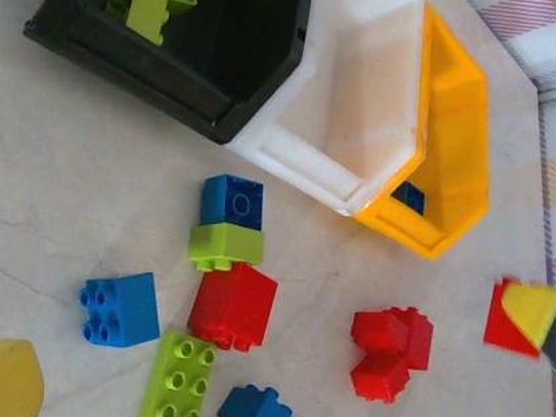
more distant of the orange-yellow bin at <454, 152> / the spot at pixel <85, 347>: The orange-yellow bin at <454, 152>.
distance camera to the spot at pixel <34, 42>: 10.2 in.
range the orange-yellow bin at <454, 152> to the spot at pixel <85, 347>: 13.8 in.
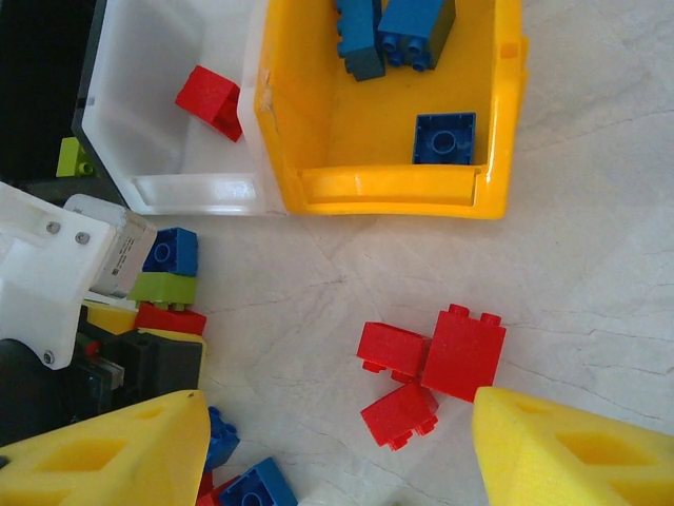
more distant of the orange-yellow bin at <390, 195> / the white bin at <200, 195>: The white bin.
distance camera to the spot at pixel <288, 224>: 11.0 in.
range the orange-yellow bin at <390, 195> to the white bin at <200, 195>: 4.8 in.
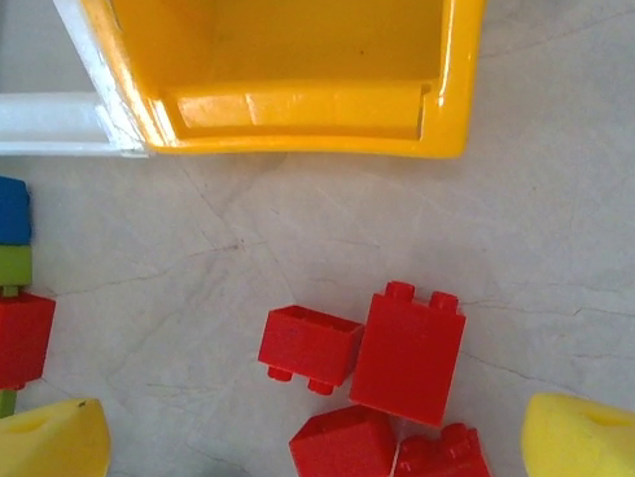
more distant of the yellow bin at <298, 113> / the spot at pixel <197, 257>: The spot at pixel <197, 257>.
distance camera to the spot at pixel <284, 25>: 8.6 in.
range the spot at pixel <11, 240> to the yellow bin at <298, 113>: 6.0 in.
